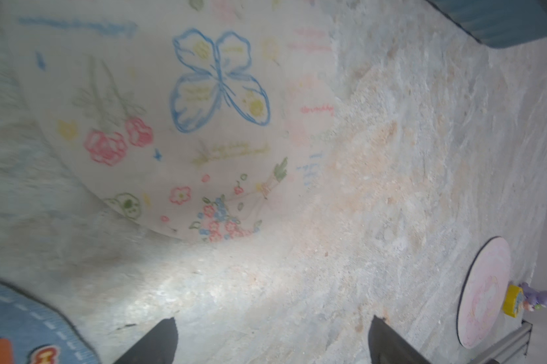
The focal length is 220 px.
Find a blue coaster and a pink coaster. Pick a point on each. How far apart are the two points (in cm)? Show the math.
Blue coaster: at (17, 327), depth ≈ 10.0 cm
Pink coaster: at (484, 293), depth ≈ 35.7 cm
Offset in the image plane ≈ 46.5 cm
Depth offset = 35.7 - 10.0 = 25.7 cm
Distance = sqrt(offset in the image plane^2 + depth offset^2) = sqrt(46.5^2 + 25.7^2) = 53.1 cm
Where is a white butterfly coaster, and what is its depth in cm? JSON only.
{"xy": [205, 112], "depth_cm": 12.4}
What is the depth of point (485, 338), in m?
0.395
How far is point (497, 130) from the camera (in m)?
0.298
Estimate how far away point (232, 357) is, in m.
0.156
